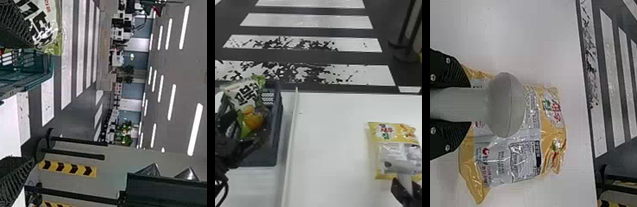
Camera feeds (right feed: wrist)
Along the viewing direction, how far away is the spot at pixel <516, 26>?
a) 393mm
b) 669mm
a)
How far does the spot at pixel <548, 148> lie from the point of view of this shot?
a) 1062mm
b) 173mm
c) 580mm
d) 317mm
d)
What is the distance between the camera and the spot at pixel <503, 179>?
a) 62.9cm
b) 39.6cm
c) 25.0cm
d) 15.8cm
c)
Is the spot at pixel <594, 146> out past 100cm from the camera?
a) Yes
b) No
a)
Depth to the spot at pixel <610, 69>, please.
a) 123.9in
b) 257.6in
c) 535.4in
a)
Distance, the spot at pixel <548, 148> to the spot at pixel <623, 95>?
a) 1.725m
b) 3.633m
b)
